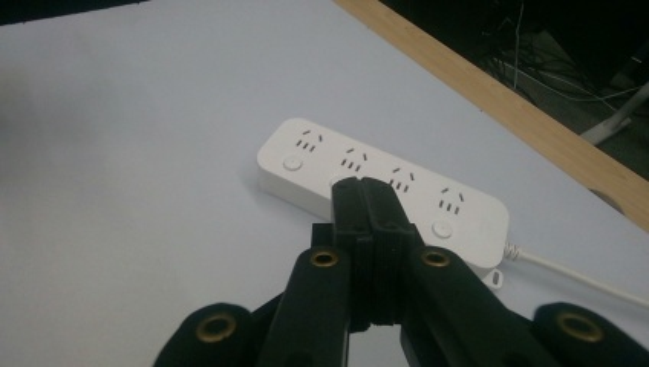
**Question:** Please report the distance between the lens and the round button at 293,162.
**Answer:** Its depth is about 10.5 inches.

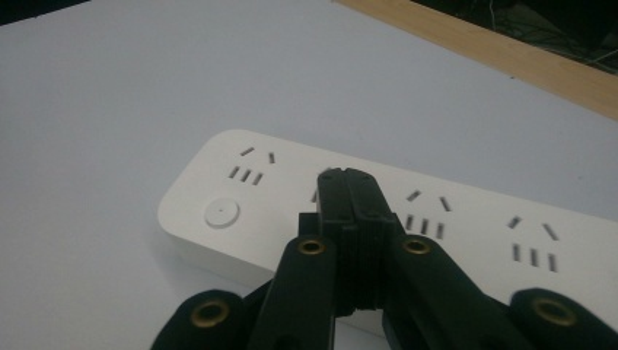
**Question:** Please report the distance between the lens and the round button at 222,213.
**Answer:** Its depth is about 5.4 inches.

